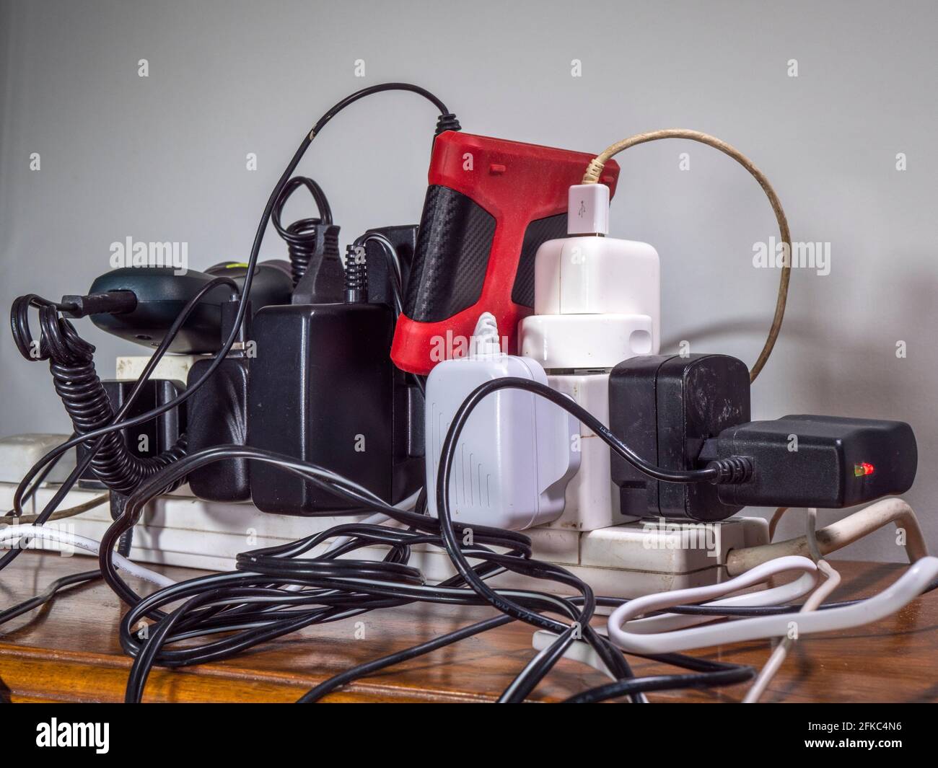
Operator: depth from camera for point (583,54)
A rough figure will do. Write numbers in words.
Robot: Sixty-five centimetres
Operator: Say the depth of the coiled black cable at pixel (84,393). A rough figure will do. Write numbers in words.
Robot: Fifty-three centimetres
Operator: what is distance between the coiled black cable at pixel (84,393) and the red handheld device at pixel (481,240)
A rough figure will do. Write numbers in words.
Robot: Seventeen centimetres
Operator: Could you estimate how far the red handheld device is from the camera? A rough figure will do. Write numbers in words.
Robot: Fifty-one centimetres
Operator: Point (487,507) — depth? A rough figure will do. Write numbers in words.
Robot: Forty-six centimetres
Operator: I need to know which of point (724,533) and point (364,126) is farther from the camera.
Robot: Point (364,126)
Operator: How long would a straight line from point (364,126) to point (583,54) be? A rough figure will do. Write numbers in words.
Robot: Fourteen centimetres
